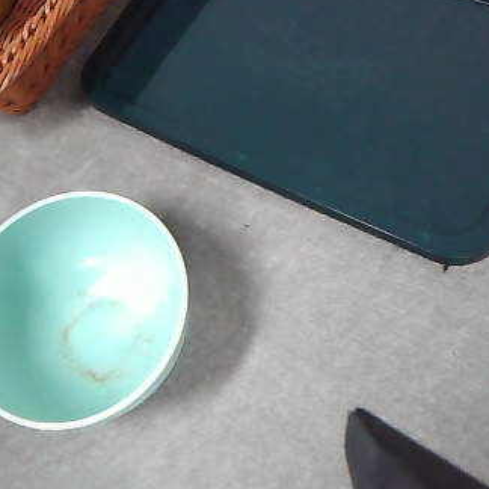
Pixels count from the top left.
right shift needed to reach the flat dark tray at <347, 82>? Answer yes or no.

Yes.

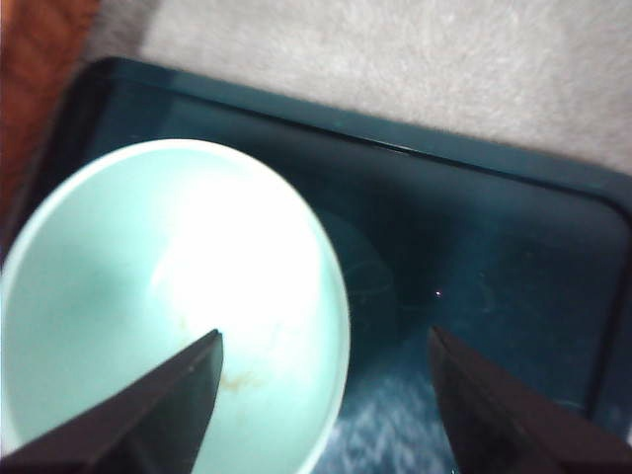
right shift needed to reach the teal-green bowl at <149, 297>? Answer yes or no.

No.

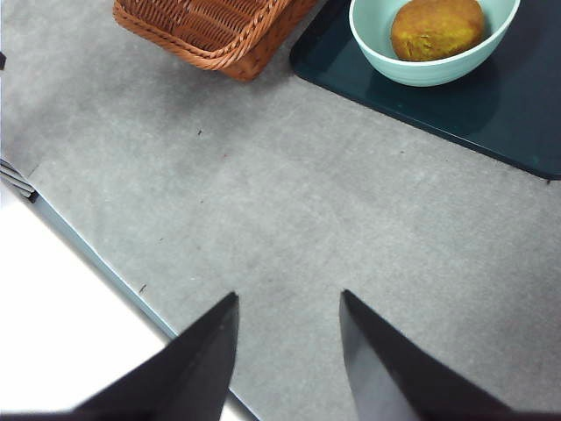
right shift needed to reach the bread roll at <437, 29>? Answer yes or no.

Yes.

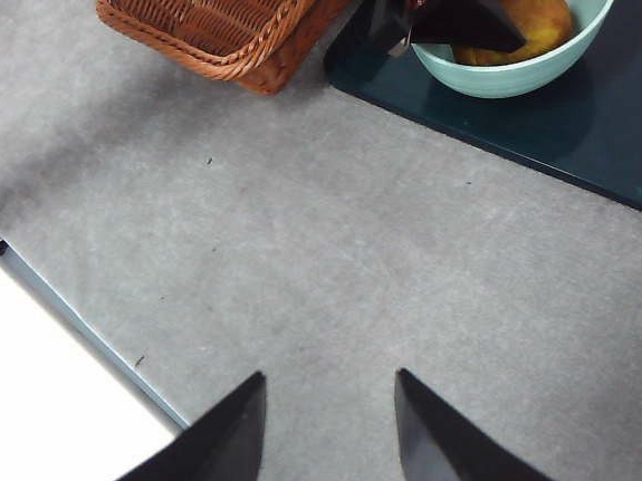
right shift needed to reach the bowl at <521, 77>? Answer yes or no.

Yes.

